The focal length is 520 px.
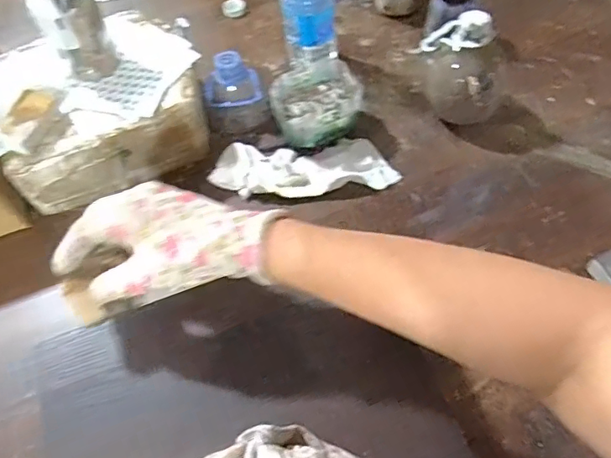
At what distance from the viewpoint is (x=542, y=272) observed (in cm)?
30.8

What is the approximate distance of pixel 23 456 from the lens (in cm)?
50.3

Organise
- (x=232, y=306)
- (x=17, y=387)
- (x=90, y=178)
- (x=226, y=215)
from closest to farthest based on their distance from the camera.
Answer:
1. (x=226, y=215)
2. (x=232, y=306)
3. (x=17, y=387)
4. (x=90, y=178)

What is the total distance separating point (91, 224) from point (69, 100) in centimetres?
30.8

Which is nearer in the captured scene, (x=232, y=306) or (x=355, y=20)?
(x=232, y=306)

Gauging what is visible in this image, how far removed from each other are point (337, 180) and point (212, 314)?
0.837 feet

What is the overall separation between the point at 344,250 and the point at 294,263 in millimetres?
33

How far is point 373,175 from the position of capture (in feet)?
2.096

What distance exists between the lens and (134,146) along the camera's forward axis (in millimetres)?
594

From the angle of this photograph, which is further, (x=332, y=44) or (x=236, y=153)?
(x=332, y=44)

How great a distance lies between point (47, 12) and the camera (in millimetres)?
533

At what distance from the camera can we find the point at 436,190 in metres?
0.629

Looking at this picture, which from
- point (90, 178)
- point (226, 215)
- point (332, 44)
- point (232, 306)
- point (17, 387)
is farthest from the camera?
point (332, 44)

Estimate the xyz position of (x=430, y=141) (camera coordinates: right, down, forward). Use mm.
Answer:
(158, -111, 661)

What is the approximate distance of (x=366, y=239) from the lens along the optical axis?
345mm

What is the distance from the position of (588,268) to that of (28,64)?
663mm

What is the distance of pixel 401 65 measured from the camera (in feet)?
2.391

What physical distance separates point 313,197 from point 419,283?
1.045ft

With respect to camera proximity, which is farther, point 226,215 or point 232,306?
point 232,306

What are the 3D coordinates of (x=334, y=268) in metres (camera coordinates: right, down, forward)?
(0.018, 0.025, 0.325)

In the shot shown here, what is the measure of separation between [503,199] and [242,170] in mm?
312

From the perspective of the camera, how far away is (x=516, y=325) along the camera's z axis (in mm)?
288

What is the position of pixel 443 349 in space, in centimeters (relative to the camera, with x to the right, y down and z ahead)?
(8.5, 7.4, 32.0)
